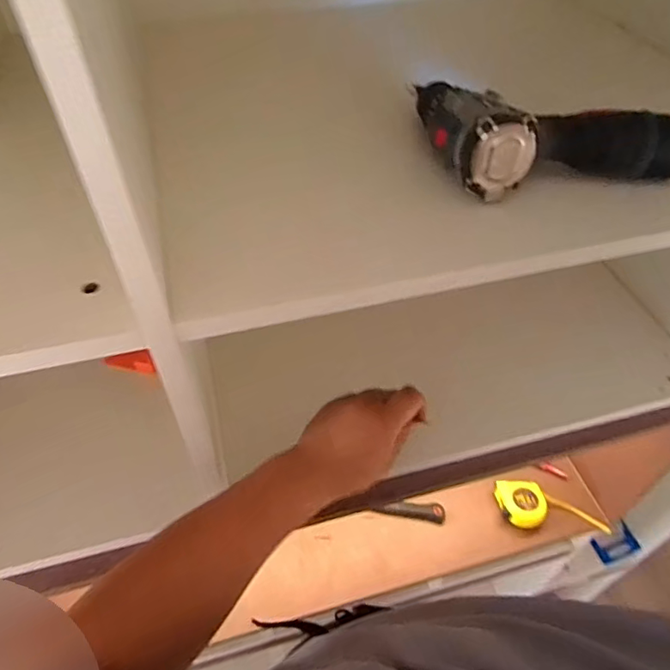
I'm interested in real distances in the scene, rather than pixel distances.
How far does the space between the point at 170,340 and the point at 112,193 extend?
0.111m

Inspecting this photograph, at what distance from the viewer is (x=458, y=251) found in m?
0.743

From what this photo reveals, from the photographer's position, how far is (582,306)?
0.694 m

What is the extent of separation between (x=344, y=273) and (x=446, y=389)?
0.743ft

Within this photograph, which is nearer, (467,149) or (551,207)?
(467,149)

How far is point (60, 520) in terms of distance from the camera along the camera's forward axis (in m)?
0.605

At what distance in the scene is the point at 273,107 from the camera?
0.732 metres

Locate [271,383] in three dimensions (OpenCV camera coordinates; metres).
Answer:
(-0.097, 0.074, 0.809)

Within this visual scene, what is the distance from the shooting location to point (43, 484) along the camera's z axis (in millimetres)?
610

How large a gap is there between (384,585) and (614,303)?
1.829 ft

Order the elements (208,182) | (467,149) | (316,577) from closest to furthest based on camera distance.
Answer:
1. (467,149)
2. (208,182)
3. (316,577)

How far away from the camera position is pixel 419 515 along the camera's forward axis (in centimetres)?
92.7

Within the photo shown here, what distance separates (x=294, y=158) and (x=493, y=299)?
0.342 metres

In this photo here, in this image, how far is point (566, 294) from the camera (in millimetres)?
703

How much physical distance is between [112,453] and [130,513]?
0.078 metres

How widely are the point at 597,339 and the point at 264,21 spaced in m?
0.595

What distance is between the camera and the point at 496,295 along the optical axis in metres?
0.730

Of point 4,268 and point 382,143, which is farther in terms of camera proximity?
point 382,143

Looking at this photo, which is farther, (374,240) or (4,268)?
(374,240)

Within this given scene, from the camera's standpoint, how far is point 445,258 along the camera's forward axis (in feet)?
2.464

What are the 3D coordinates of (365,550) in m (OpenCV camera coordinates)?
(0.051, 0.362, 0.896)

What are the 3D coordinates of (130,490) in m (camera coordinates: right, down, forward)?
(-0.260, 0.198, 0.679)

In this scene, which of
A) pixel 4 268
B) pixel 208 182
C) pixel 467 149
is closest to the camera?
pixel 467 149
